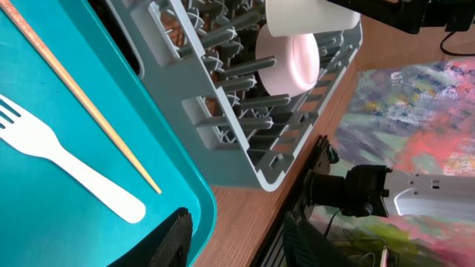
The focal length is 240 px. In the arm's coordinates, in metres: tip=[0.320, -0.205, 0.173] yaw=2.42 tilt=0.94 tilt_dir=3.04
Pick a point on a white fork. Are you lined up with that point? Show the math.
White fork: pixel (27, 133)
Going straight down, the gripper lands at: (91, 175)
Gap right in the picture ~ -0.045 m
Gap up in the picture ~ 0.035 m
Picture right, in the arm's axes = (cos(yaw), sin(yaw)) = (cos(2.42), sin(2.42)) = (-0.751, 0.661)
Picture up, in the arm's axes = (-sin(yaw), cos(yaw)) = (-0.661, -0.751)
Move = gap right * picture right + gap up * picture up = -0.045 * (-0.751, 0.661) + 0.035 * (-0.661, -0.751) = (0.011, -0.056) m
Goal = tip + move = (0.320, -0.205) + (0.011, -0.056) = (0.331, -0.261) m
Length of the move = sqrt(0.011**2 + (-0.056)**2) = 0.057 m
Lined up (within 0.02 m)? 0.057 >= 0.02, so no
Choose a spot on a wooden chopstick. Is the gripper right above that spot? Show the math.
Wooden chopstick: pixel (119, 144)
Going straight down, the gripper lands at: (91, 175)
Gap right in the picture ~ 0.026 m
Gap up in the picture ~ 0.028 m
Picture right, in the arm's axes = (cos(yaw), sin(yaw)) = (cos(2.42), sin(2.42)) = (-0.751, 0.661)
Picture up, in the arm's axes = (-sin(yaw), cos(yaw)) = (-0.661, -0.751)
Move = gap right * picture right + gap up * picture up = 0.026 * (-0.751, 0.661) + 0.028 * (-0.661, -0.751) = (-0.038, -0.004) m
Goal = tip + move = (0.320, -0.205) + (-0.038, -0.004) = (0.282, -0.209) m
Length of the move = sqrt((-0.038)**2 + (-0.004)**2) = 0.038 m
Lined up (within 0.02 m)? 0.038 >= 0.02, so no
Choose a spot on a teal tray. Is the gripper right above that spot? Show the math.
Teal tray: pixel (61, 230)
Going straight down, the gripper lands at: (91, 175)
Gap right in the picture ~ -0.019 m
Gap up in the picture ~ -0.045 m
Picture right, in the arm's axes = (cos(yaw), sin(yaw)) = (cos(2.42), sin(2.42)) = (-0.751, 0.661)
Picture up, in the arm's axes = (-sin(yaw), cos(yaw)) = (-0.661, -0.751)
Move = gap right * picture right + gap up * picture up = -0.019 * (-0.751, 0.661) + (-0.045) * (-0.661, -0.751) = (0.044, 0.021) m
Goal = tip + move = (0.320, -0.205) + (0.044, 0.021) = (0.364, -0.184) m
Length of the move = sqrt(0.044**2 + 0.021**2) = 0.049 m
Lined up (within 0.02 m)? 0.049 >= 0.02, so no
